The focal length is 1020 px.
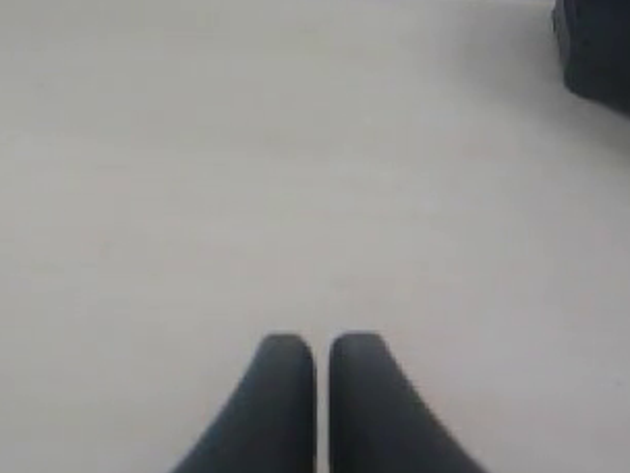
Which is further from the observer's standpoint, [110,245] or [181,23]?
[181,23]

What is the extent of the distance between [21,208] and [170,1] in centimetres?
24.9

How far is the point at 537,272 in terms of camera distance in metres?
0.436

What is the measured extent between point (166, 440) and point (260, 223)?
0.133m

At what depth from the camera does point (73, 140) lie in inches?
20.64

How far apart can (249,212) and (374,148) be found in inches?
3.29

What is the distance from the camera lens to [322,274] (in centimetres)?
43.4

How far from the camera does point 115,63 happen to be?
59.5 cm

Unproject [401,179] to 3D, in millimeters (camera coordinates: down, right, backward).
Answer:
(-28, 42, -496)

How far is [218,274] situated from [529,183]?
0.162 m

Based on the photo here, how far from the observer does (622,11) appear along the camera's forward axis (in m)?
0.624

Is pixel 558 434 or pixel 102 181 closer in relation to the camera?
pixel 558 434

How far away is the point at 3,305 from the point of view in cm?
41.9

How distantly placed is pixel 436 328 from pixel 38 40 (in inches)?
13.42

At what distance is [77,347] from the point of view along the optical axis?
400 millimetres

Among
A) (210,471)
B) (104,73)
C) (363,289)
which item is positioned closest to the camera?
(210,471)

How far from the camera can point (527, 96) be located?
1.853 feet

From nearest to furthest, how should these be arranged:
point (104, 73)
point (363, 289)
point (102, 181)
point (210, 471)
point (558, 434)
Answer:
1. point (210, 471)
2. point (558, 434)
3. point (363, 289)
4. point (102, 181)
5. point (104, 73)

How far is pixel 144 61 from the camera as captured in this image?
59.8cm

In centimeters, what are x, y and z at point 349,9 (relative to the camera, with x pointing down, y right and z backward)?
(-14.9, 2.2, -66.2)

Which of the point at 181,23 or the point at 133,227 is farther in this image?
the point at 181,23

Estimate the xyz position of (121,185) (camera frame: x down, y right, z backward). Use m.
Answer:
(-0.024, -0.093, -0.489)

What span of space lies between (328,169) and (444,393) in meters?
0.158
